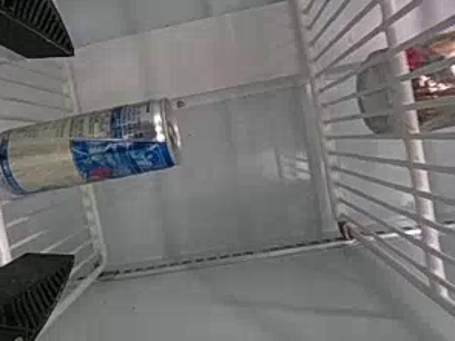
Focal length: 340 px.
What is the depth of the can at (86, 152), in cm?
24.7
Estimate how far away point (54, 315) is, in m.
0.285
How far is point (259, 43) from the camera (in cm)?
37.8
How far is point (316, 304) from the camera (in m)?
0.249
